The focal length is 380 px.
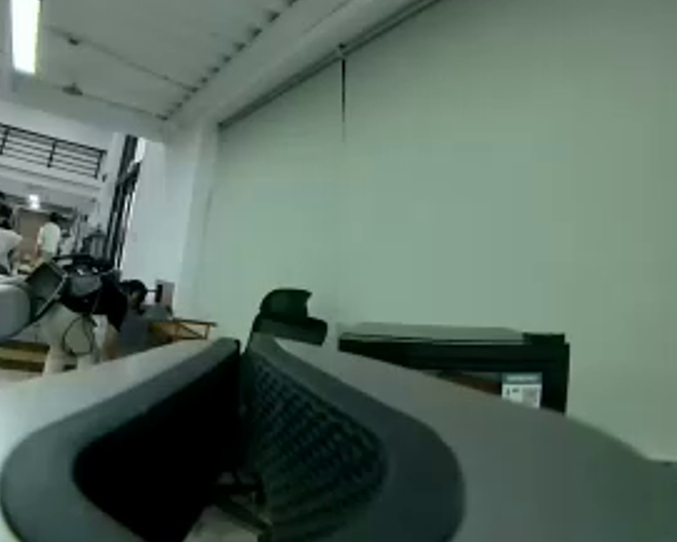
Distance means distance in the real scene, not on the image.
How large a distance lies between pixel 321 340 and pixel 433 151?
3.283ft

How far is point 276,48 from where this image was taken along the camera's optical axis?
2272 millimetres

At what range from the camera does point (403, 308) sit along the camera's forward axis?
1.77m

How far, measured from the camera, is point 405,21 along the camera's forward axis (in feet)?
5.81

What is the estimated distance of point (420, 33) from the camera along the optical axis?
1701 mm

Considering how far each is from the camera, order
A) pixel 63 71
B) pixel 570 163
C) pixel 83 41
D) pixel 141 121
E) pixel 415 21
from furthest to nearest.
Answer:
pixel 141 121
pixel 63 71
pixel 83 41
pixel 415 21
pixel 570 163

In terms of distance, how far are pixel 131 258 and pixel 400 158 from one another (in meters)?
3.84

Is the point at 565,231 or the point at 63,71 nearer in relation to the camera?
the point at 565,231

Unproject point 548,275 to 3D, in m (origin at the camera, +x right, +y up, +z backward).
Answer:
(0.730, -0.046, -1.320)

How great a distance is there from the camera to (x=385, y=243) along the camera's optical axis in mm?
1861

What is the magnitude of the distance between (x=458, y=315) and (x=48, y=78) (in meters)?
4.16

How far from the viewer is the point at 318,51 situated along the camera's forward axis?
85.06 inches

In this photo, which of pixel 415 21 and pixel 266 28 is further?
pixel 266 28

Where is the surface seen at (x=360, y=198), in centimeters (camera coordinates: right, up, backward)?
(12.5, 37.5, -199.6)

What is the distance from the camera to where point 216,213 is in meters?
3.25

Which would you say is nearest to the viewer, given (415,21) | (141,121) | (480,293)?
(480,293)

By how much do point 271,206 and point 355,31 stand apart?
1314 mm

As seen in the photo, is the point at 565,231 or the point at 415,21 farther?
the point at 415,21

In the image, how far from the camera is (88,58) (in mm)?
2484

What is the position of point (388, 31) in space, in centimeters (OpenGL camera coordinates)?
(33.7, 131.2, -185.6)

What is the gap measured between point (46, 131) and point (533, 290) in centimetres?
551.6

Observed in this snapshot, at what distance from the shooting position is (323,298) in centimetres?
215.2

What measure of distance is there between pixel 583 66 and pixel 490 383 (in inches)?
47.88
